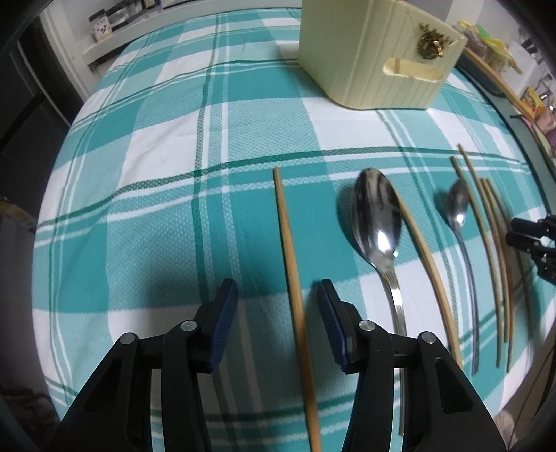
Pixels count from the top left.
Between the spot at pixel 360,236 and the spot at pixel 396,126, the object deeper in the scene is the spot at pixel 396,126.
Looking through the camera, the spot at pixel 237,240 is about 135 mm away.
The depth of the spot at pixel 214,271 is 128 mm.
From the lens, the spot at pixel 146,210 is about 141 mm away.
